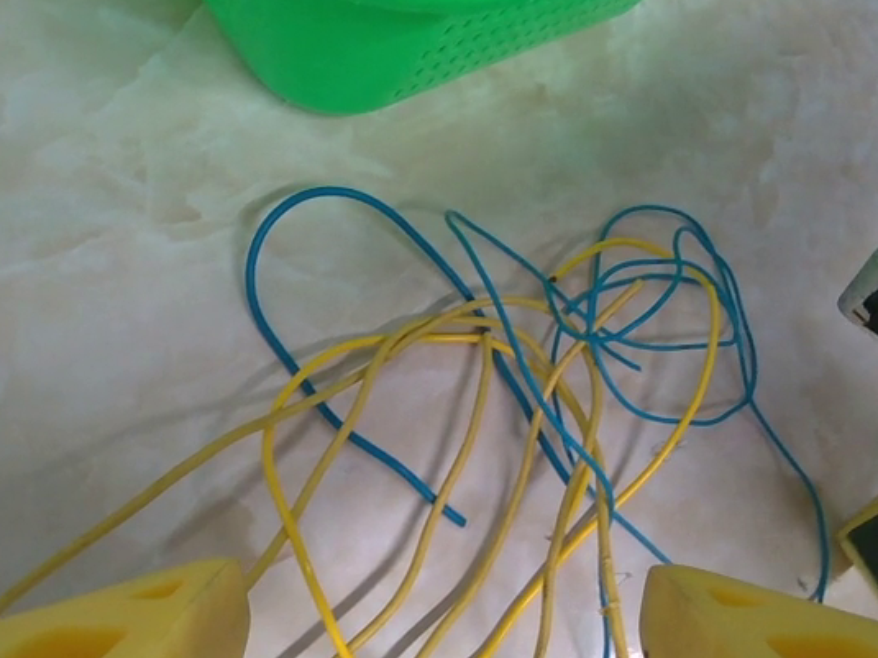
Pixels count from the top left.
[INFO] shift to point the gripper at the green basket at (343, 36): left 2.9cm, up 7.4cm
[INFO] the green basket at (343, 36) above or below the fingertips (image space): above
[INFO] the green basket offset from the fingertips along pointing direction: 13.1cm
